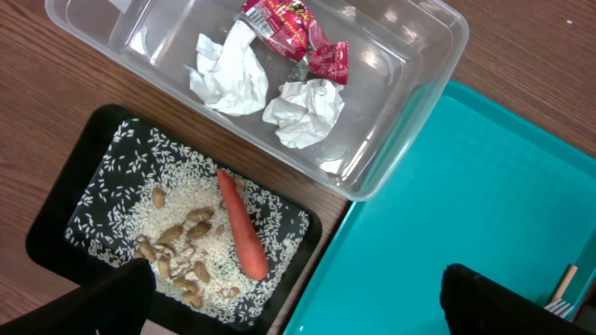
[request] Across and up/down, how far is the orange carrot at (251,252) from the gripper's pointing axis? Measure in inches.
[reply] Move the gripper 2.0 inches left and 6.1 inches down.
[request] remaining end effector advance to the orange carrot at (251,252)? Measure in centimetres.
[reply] About 18.4 centimetres.
